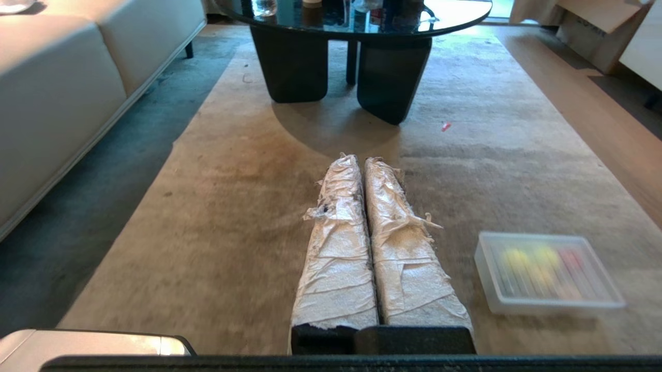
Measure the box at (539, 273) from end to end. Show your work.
Real span: about 28.2 cm
Opposite edges: (478, 272), (608, 276)
Span in pixels = sqrt((608 - 478)^2 + (276 - 272)^2) = 130 px
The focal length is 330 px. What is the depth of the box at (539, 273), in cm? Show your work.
Distance = focal length * real span / span in pixels = 330 * 28.2 / 130 = 71.6 cm
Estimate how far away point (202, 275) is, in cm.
79.8
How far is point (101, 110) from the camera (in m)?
0.950
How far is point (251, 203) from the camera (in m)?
0.971
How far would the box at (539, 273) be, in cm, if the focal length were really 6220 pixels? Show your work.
Distance = focal length * real span / span in pixels = 6220 * 28.2 / 130 = 1349.3 cm
